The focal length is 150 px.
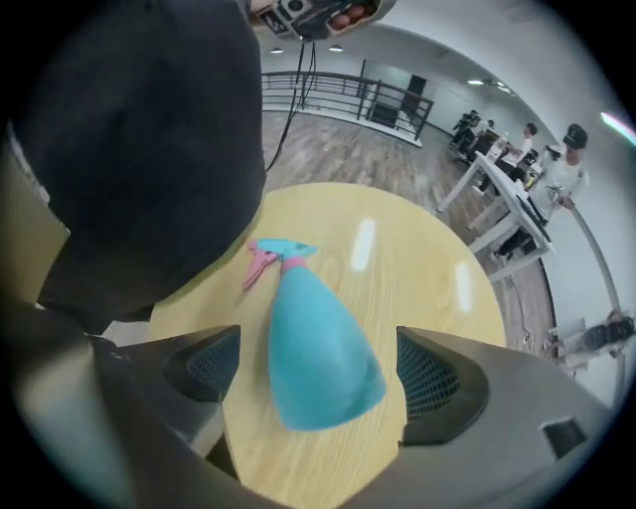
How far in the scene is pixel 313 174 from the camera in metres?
1.60

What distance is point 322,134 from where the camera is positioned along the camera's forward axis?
7.401 ft

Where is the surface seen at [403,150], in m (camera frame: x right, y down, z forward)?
(1.604, -1.889, 2.218)

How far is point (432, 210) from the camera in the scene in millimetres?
1454

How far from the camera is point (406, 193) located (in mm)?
1539

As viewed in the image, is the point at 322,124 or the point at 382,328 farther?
the point at 322,124

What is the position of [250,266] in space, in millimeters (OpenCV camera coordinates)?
(-90, 19, 195)

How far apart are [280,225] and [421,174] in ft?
8.36

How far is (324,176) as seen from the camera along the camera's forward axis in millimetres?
1578

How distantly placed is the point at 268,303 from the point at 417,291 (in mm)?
209

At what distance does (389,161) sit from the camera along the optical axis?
1895 millimetres

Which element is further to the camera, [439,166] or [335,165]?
[439,166]

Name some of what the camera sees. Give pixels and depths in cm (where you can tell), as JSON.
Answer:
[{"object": "teal spray bottle", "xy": [319, 348]}, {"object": "round yellow table", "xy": [416, 257], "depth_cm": 22.1}]

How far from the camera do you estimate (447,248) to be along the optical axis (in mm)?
234

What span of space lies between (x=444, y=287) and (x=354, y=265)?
0.515ft

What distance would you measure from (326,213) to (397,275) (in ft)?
0.51

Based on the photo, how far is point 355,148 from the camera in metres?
2.02

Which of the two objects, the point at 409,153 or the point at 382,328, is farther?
the point at 409,153
